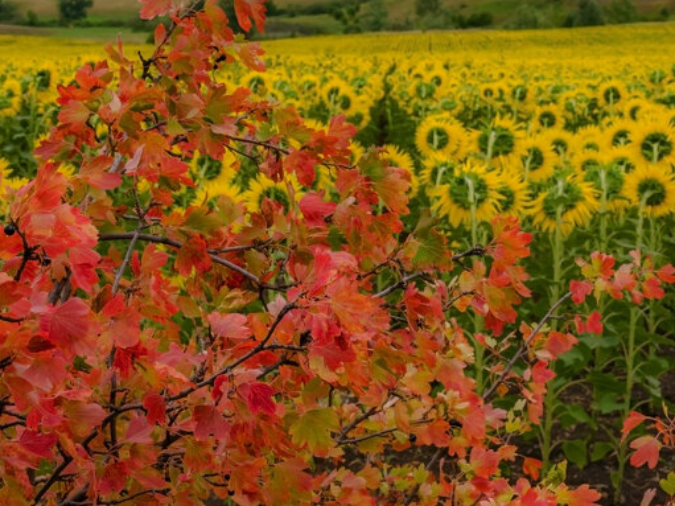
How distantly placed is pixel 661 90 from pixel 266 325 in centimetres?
1214

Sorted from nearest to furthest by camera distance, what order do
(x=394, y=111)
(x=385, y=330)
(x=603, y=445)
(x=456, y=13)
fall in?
(x=385, y=330), (x=603, y=445), (x=394, y=111), (x=456, y=13)

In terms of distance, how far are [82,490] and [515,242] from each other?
33.7 inches

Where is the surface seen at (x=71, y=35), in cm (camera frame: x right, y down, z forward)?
(-1125, -930, 5271)

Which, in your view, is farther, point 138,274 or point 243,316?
point 138,274

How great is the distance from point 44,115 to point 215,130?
9.97m

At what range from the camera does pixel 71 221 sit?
147 centimetres

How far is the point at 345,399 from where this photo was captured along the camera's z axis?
2973 millimetres

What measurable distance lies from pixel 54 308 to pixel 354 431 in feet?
3.88

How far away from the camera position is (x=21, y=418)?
64.8 inches

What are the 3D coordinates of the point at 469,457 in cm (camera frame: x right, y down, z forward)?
(29, 45, 265)

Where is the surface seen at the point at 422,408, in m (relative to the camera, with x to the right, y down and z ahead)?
(0.16, 0.29, 2.30)

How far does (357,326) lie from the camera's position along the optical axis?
5.16 feet

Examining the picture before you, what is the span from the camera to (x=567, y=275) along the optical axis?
6052mm

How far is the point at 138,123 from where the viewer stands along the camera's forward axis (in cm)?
209

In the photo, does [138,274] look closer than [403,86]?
Yes

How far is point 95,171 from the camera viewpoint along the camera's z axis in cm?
175

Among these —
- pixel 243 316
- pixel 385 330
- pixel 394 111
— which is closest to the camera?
pixel 243 316

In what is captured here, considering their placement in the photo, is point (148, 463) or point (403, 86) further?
point (403, 86)

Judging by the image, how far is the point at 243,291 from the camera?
7.49ft

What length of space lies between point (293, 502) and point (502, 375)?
0.89 meters

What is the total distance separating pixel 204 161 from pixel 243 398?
6.08 m

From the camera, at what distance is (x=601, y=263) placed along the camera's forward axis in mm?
2571
